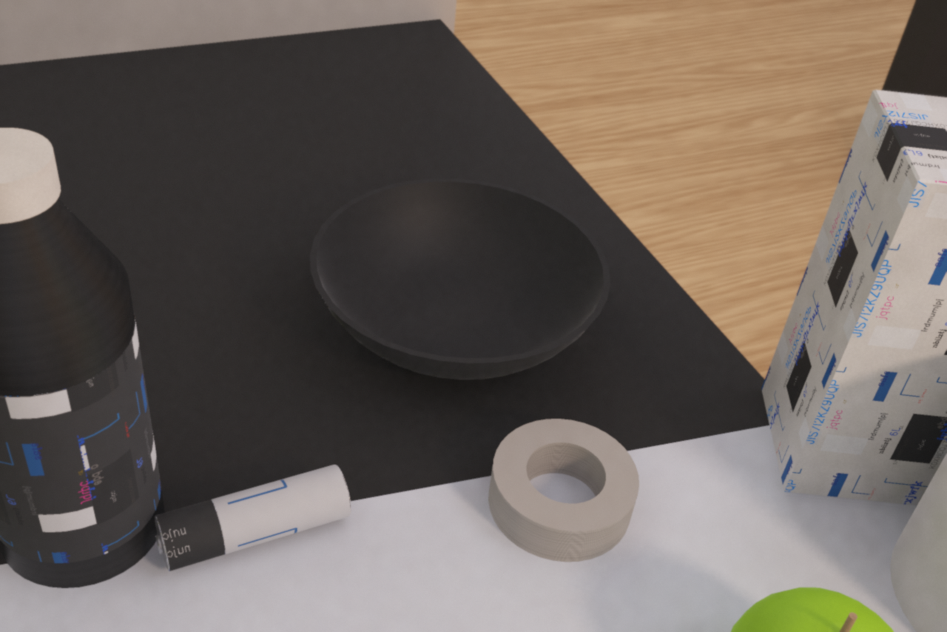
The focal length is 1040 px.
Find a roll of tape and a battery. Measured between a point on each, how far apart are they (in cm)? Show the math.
Roll of tape: pixel (552, 519), depth ≈ 39.6 cm
Battery: pixel (251, 516), depth ≈ 38.5 cm
Offset in the image plane ≈ 11.2 cm
Depth offset = 39.6 - 38.5 = 1.1 cm
Total distance = √(offset in the image plane² + depth offset²) = √(11.2² + 1.1²) = 11.3 cm
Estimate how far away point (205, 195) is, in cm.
57.0
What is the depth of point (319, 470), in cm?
40.4
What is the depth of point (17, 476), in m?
0.337
